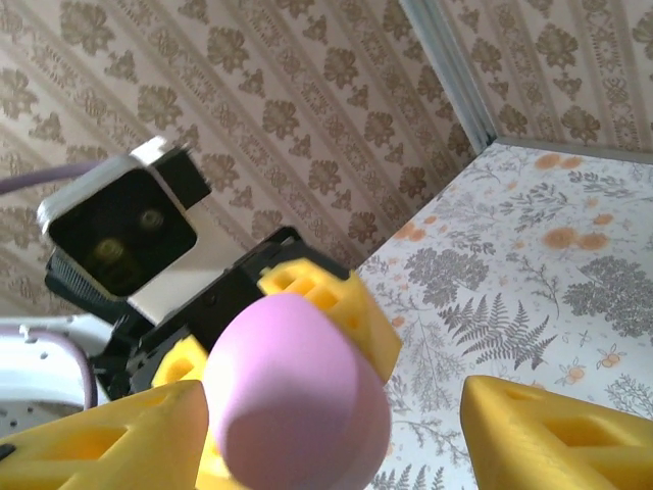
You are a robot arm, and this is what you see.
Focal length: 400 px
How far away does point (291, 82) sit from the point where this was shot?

It's about 682 millimetres away.

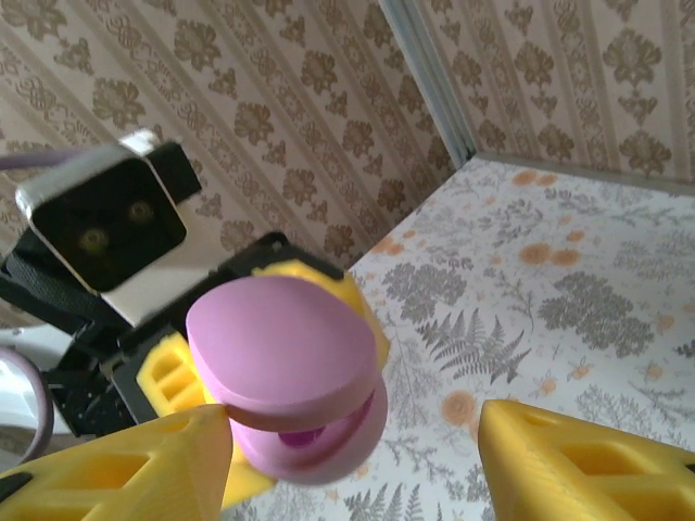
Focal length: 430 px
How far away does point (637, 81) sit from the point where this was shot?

It's about 511 millimetres away.

